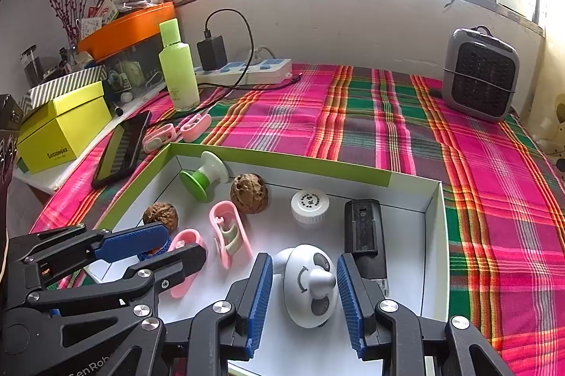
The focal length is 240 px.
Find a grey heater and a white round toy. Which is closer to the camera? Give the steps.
Grey heater: at (482, 66), depth ≈ 22.9 cm
White round toy: at (309, 281), depth ≈ 11.4 cm
Compare the depths: 11.4 < 22.9
Closer: white round toy
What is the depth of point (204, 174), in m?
0.188
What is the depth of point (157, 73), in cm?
48.0
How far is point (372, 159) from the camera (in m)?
0.225
